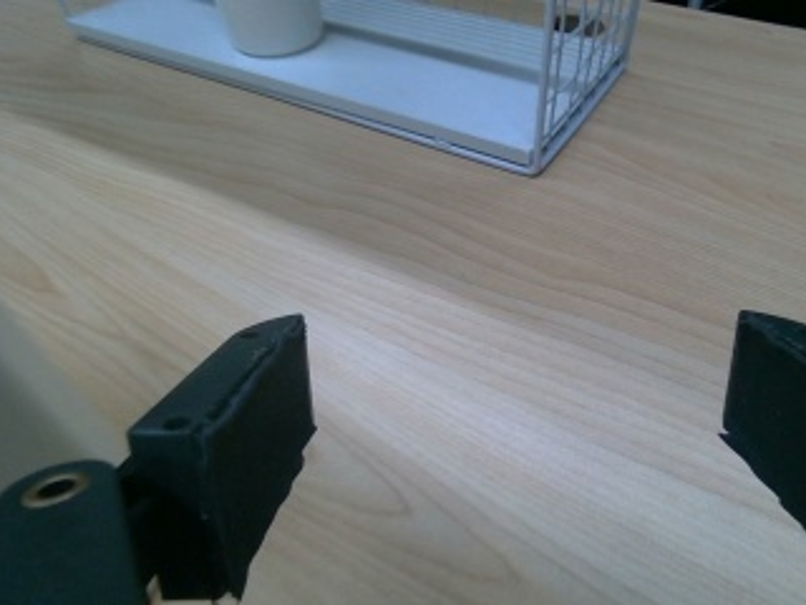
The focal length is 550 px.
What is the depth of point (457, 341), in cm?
22.6
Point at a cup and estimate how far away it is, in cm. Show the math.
Location: (273, 26)
Edges: (227, 28), (321, 28)
Apparent size = 321 - 227 = 94 px
Physical size ≈ 6.0 cm
Depth = focal length * physical size / apparent size = 550 * 6.0 / 94 = 35.1 cm
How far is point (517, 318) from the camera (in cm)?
23.4
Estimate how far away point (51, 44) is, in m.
0.417
